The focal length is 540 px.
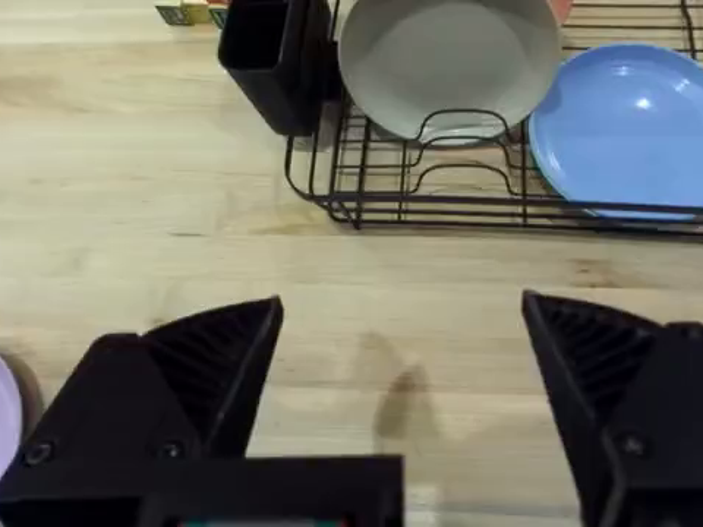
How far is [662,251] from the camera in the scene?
17.45 inches

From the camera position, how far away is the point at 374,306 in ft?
1.53

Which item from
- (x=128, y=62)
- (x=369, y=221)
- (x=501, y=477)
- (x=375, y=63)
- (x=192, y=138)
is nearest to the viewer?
(x=501, y=477)

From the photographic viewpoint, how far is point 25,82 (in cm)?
61.0

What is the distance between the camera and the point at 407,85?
18.26 inches

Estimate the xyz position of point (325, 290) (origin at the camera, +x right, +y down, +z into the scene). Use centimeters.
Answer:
(-2.2, 2.4, 47.9)

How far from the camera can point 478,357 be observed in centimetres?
44.0

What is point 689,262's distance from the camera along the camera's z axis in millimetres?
437

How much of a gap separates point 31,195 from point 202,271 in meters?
0.20

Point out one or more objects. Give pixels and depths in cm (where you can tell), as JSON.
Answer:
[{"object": "rack", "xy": [507, 220], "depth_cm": 47.4}, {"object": "black utensil holder", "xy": [271, 59]}, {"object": "light blue plate", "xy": [639, 132], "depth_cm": 45.5}]

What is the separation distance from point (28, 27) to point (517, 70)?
556 mm

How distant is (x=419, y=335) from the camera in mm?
453

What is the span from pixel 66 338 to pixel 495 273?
1.268ft

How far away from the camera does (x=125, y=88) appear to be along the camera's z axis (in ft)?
1.93

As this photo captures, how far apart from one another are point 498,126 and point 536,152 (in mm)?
49

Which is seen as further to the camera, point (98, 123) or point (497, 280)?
point (98, 123)

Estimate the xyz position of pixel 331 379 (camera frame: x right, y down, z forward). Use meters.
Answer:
(-0.016, 0.098, 0.453)

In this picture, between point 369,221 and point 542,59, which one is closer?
point 542,59
